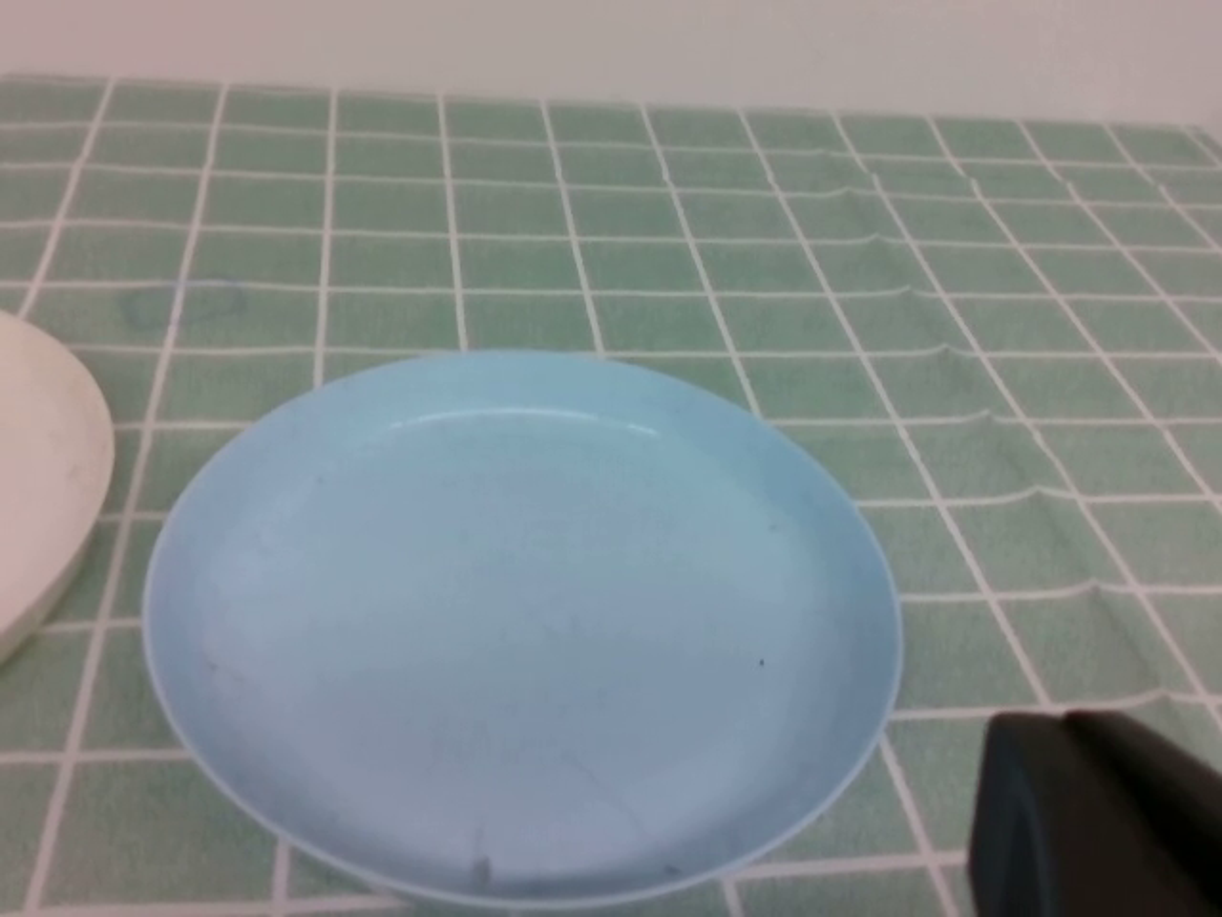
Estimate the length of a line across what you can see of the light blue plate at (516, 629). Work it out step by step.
Actual size: about 18.3 cm
Edge pixels: (146, 630), (900, 630)
Apparent size = 900 - 146 = 754 px
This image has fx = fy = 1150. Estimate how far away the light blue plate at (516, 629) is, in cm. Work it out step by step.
Depth = focal length * actual size / apparent size = 1150 * 18.3 / 754 = 27.9 cm
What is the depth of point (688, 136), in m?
0.52
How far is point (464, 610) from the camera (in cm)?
30.3
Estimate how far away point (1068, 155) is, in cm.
55.1
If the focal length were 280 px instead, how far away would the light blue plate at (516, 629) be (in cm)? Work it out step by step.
Depth = focal length * actual size / apparent size = 280 * 18.3 / 754 = 6.8 cm
